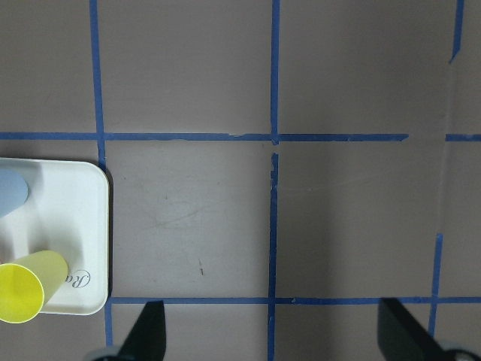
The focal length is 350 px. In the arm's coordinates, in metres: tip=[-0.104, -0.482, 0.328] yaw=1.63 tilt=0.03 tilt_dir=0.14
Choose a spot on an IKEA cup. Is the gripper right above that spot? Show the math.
IKEA cup: at (25, 289)
Spot straight below the gripper: (250, 191)
Gap right in the image ~ -0.308 m
Gap up in the image ~ -0.125 m
Image right, in the arm's axes = (cos(yaw), sin(yaw)) = (cos(1.63), sin(1.63)) = (-0.059, 0.998)
Image up, in the arm's axes = (-sin(yaw), cos(yaw)) = (-0.998, -0.059)
Move = gap right * image right + gap up * image up = -0.308 * (-0.059, 0.998) + (-0.125) * (-0.998, -0.059) = (0.143, -0.300) m
Target = tip + move = (-0.104, -0.482) + (0.143, -0.300) = (0.039, -0.782) m
Distance to move = sqrt(0.143**2 + (-0.300)**2) = 0.332 m
Lined up (within 0.02 m)? 0.332 >= 0.02, so no
